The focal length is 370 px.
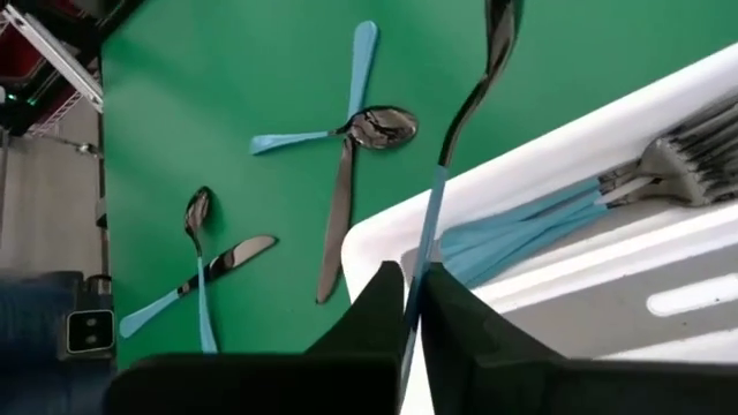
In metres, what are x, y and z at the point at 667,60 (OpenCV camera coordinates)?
(0.166, -0.083, 0.205)

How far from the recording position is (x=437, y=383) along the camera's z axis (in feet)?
0.24

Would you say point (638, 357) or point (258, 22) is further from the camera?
point (258, 22)

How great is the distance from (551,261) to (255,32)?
35.6 cm

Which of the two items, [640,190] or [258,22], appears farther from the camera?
[258,22]

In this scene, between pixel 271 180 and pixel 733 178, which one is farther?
pixel 271 180

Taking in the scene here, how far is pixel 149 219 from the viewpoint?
1.388 feet

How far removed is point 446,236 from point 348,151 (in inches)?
4.31

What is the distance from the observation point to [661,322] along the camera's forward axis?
0.603 feet

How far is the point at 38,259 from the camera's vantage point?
2.53m

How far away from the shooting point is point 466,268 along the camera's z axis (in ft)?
0.74

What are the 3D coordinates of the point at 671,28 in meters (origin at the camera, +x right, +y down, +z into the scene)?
(0.169, -0.101, 0.206)

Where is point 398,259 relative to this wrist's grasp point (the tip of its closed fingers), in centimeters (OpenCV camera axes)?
(1.0, 1.7, 14.9)

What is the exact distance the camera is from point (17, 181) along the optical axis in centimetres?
292.6

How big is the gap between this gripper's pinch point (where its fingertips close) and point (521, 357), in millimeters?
55

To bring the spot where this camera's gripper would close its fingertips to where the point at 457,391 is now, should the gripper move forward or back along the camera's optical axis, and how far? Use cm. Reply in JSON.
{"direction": "back", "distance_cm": 4.6}

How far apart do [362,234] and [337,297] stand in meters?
0.08

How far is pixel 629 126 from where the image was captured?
18.0 cm

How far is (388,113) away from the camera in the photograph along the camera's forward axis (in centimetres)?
28.3

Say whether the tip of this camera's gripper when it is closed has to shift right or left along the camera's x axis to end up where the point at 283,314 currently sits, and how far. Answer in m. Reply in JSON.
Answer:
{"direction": "left", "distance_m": 0.082}

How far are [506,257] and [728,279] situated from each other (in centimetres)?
9.9

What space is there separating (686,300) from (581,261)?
0.188 ft

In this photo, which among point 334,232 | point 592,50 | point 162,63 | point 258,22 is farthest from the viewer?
point 162,63

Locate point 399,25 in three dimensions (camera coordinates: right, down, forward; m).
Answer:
(0.024, -0.148, 0.298)

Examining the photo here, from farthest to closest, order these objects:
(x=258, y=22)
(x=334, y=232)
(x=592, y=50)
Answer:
1. (x=258, y=22)
2. (x=334, y=232)
3. (x=592, y=50)

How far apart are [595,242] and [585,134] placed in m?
0.06

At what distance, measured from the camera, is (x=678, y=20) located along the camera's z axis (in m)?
0.20
